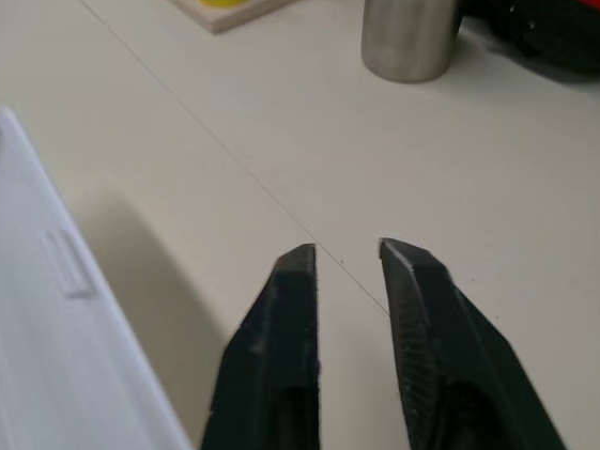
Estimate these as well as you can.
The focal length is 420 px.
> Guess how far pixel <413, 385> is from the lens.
7.1 centimeters
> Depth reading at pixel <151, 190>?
24.9 centimeters
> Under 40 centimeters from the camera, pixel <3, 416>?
yes
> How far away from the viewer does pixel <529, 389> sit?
6.1 centimeters
